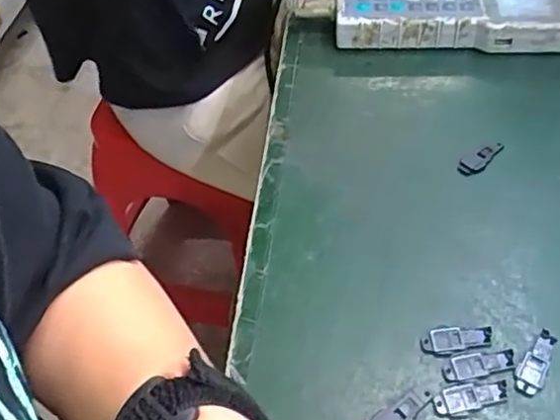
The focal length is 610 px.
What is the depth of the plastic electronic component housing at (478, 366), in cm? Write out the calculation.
Edges: (442, 371), (513, 360)
Real size: about 4.0 cm
Apparent size = sqrt((513 - 442)^2 + (371 - 360)^2) = 72 px
Distance from the camera = focal length * real size / apparent size = 610 * 4.0 / 72 = 33.9 cm
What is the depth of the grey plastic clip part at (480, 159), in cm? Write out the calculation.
Edges: (457, 170), (504, 145)
Real size: about 3.8 cm
Apparent size = sqrt((504 - 457)^2 + (170 - 145)^2) = 53 px
Distance from the camera = focal length * real size / apparent size = 610 * 3.8 / 53 = 43.7 cm
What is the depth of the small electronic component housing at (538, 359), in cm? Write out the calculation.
Edges: (544, 328), (525, 395)
Real size: about 3.8 cm
Apparent size = sqrt((544 - 525)^2 + (395 - 328)^2) = 70 px
Distance from the camera = focal length * real size / apparent size = 610 * 3.8 / 70 = 33.1 cm
